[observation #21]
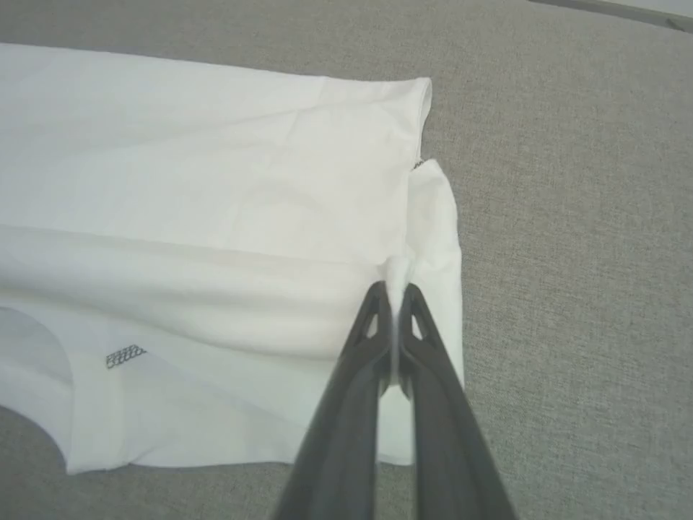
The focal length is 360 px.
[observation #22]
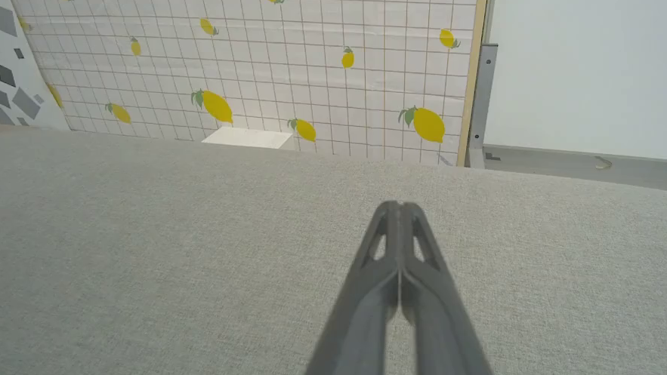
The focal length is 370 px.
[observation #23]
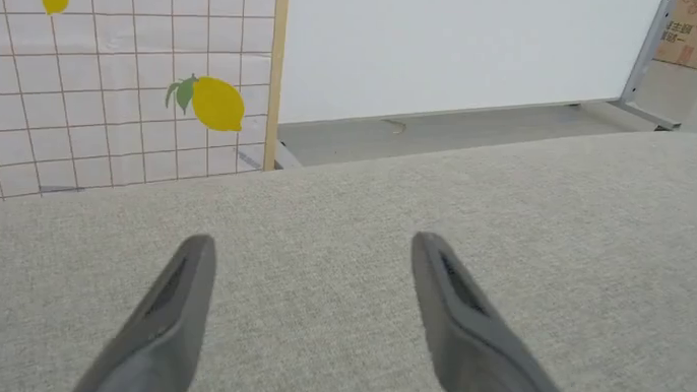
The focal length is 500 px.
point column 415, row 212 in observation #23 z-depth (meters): 0.259
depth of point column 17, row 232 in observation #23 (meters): 0.197
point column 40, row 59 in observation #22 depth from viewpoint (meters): 1.200
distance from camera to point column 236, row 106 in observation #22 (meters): 1.073
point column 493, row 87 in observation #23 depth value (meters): 1.283
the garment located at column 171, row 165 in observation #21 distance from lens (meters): 0.198
